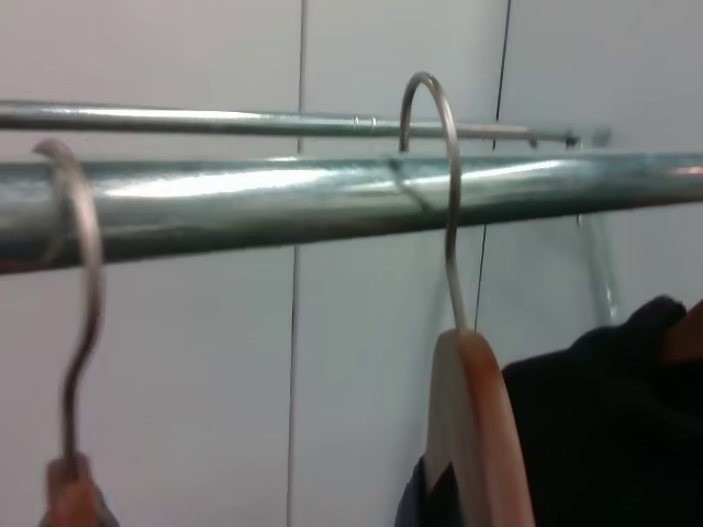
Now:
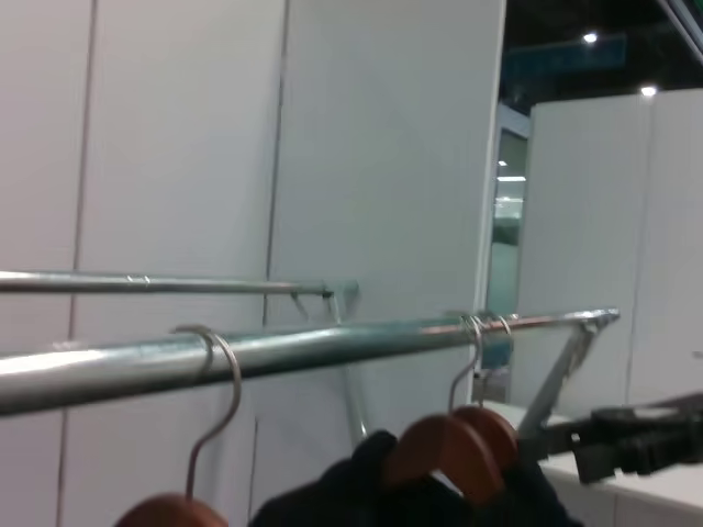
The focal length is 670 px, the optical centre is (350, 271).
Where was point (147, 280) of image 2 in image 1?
[374, 122]
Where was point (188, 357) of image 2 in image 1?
[466, 181]
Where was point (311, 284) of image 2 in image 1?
[553, 128]
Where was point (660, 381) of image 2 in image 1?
out of view
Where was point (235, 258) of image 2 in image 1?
[463, 102]
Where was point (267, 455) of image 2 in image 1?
[490, 315]
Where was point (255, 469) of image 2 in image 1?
[477, 328]
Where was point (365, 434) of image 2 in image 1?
[609, 300]
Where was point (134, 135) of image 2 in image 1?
out of view
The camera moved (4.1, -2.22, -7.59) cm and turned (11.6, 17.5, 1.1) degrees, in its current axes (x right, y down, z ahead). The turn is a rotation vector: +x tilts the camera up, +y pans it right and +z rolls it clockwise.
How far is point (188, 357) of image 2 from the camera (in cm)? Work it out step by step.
Match in image 1: (466, 181)
Lens distortion: small
Corrected for the turn = (466, 181) rotated by (-11.6, -17.5, -1.1) degrees = (258, 318)
Parallax in x = 258 - 188 = 70 px
Pixels from centre = 258 - 350 = -92 px
Depth = (focal length * move right - pixels from centre * move ahead) / parallax = (670 * 4.1 - (-92) * (-7.59)) / 70 = (2747 - 698.28) / 70 = 2048.72 / 70 = 29.3 cm
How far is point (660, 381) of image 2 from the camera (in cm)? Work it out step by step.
Match in image 1: out of view, so can't triangulate
Estimated depth: about 213.2 cm
